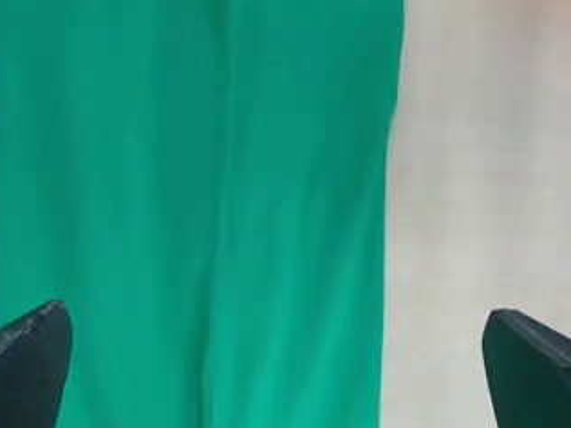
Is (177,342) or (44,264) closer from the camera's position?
(44,264)

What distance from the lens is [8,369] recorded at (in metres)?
0.115

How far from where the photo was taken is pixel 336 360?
0.394 m

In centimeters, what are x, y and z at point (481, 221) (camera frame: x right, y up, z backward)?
(12.3, -0.5, -44.4)

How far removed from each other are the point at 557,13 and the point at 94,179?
320mm

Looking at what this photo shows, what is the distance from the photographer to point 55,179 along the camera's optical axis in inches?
11.64

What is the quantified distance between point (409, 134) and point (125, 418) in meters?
0.215

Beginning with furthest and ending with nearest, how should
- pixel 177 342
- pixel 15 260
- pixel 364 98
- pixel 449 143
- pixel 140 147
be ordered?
pixel 449 143 → pixel 364 98 → pixel 177 342 → pixel 140 147 → pixel 15 260

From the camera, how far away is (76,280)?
0.306m

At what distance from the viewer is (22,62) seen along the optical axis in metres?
0.284

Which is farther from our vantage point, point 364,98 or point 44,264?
point 364,98

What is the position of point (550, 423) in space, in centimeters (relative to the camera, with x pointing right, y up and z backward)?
(4.3, -3.4, -11.3)

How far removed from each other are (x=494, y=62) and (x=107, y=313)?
10.75 inches

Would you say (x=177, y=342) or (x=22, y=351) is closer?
(x=22, y=351)

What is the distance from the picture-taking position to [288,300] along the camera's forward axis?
1.205 feet

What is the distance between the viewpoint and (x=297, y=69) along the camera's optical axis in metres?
0.350

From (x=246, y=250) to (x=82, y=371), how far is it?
9.5 cm

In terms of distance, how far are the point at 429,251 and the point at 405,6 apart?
0.465 feet

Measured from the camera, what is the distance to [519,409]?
0.127 m

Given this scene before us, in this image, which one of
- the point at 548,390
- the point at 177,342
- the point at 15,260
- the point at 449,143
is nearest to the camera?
the point at 548,390

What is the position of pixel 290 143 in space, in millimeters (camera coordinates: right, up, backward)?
(2, 35, -354)

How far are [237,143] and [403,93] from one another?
0.364ft

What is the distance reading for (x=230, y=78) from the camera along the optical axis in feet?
1.088
